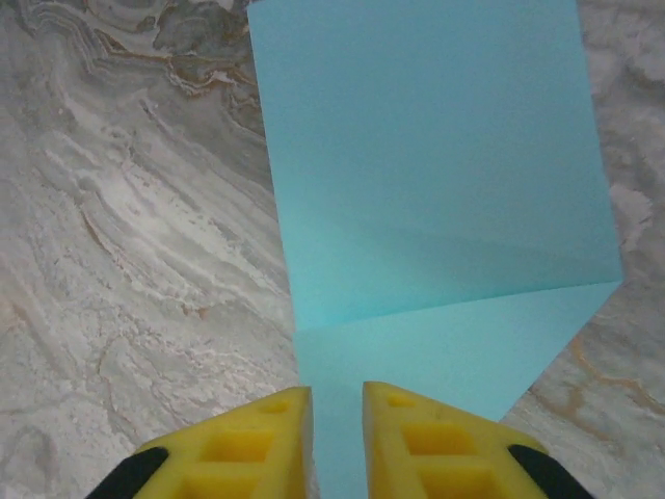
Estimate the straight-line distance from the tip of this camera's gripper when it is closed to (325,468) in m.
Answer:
0.049

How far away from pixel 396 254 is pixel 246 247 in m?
0.058

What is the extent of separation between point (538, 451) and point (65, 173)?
0.203 m

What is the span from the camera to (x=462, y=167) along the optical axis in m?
0.122

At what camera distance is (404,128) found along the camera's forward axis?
0.127 meters

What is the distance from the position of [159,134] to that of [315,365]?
112mm

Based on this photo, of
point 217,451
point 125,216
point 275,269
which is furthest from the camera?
point 125,216

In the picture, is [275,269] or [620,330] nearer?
[620,330]

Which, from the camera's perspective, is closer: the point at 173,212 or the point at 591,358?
the point at 591,358

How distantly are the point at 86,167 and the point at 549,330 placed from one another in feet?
0.624

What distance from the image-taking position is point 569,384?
11.7cm

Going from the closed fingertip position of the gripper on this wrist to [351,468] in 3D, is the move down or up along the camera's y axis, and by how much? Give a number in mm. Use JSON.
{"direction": "down", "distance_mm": 33}

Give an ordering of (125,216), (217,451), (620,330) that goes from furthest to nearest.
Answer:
(125,216) → (620,330) → (217,451)

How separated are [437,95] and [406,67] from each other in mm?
14

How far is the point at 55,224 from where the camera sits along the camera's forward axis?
18.2 centimetres

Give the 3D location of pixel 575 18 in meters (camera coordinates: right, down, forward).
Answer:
(0.071, -0.068, 0.119)

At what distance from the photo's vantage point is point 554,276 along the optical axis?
116mm

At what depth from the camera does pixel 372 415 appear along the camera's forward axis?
0.247 feet

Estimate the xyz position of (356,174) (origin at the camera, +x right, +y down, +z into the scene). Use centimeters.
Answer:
(0.7, -2.4, 12.8)

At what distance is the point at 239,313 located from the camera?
15.1 centimetres

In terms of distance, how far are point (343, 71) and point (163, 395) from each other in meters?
0.140

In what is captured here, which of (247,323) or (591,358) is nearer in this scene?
(591,358)

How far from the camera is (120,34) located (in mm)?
172

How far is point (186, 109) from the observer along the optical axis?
6.33 inches

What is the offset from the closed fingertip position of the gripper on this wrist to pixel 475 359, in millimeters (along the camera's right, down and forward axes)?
(40, -4, 25)

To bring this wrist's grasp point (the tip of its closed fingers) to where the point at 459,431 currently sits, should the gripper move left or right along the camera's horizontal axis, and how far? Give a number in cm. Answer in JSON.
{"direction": "right", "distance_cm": 2.1}

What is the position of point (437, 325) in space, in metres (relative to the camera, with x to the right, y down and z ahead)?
(0.031, 0.023, 0.121)
